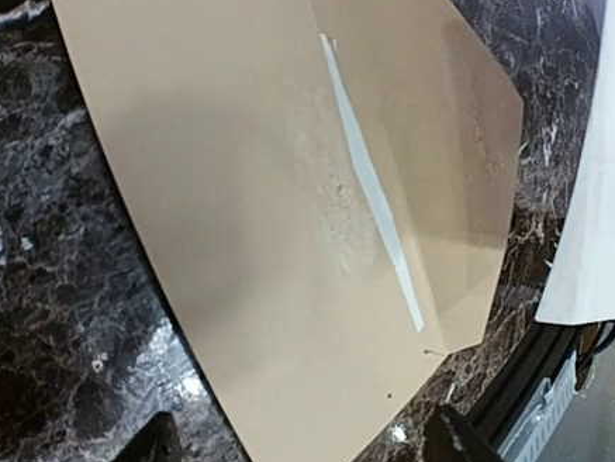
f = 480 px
With the thin white strip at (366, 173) fixed, is moving the gripper to the right what it would take to align them? Return JSON. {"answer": true}
Should the gripper move down or up in the image if it needs to back off from the thin white strip? Return JSON. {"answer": "down"}
Does moving the gripper forward 20 cm result in the fingertips passing the envelope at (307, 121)? Return JSON. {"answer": true}
Hey, how would you shift the thin white strip at (366, 173) so it ends up where the envelope at (307, 121) is? Use the camera's left/right, up/down and forward/back. I need it in cm. Count right and down and forward as positive. Return JSON. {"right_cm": -2.3, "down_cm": -1.8, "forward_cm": -1.7}
